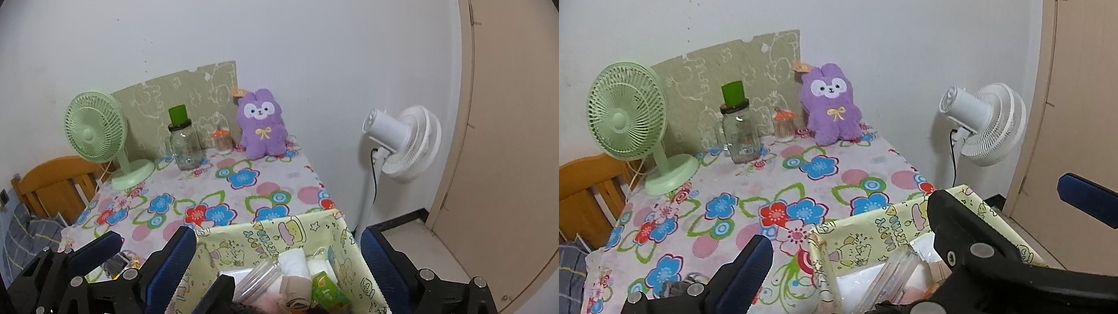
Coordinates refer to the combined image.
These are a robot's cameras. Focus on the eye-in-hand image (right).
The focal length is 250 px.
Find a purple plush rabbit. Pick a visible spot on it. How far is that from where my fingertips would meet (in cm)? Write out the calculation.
Where the fingertips would meet: pixel (869, 232), depth ≈ 13.1 cm
Purple plush rabbit: pixel (831, 105), depth ≈ 57.7 cm
Forward = object depth - fingertip depth = 57.7 - 13.1 = 44.6 cm
Right of the fingertips ≈ -9.1 cm
Down from the fingertips ≈ -18.2 cm
Total distance = √(forward² + right² + down²) = √(44.6² + (-9.1)² + (-18.2)²) = 49.0 cm
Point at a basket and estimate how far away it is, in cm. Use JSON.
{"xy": [892, 229], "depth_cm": 26.9}
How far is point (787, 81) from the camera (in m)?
0.62
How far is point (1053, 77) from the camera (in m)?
0.85
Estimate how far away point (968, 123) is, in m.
0.72
